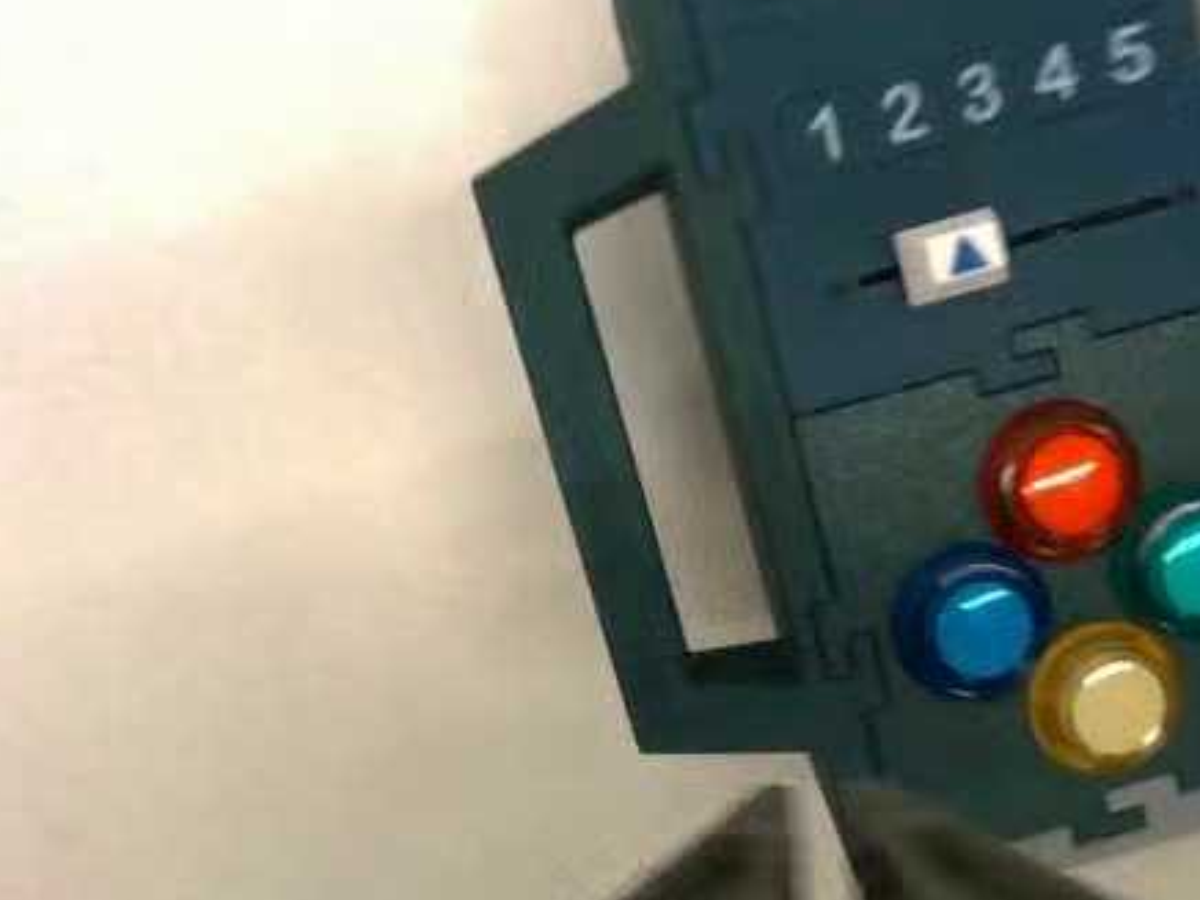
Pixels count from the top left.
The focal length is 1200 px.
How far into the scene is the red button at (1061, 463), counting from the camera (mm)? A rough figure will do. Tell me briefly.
235 millimetres.
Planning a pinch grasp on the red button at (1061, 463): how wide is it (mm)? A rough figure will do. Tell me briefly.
I'd estimate 30 millimetres.
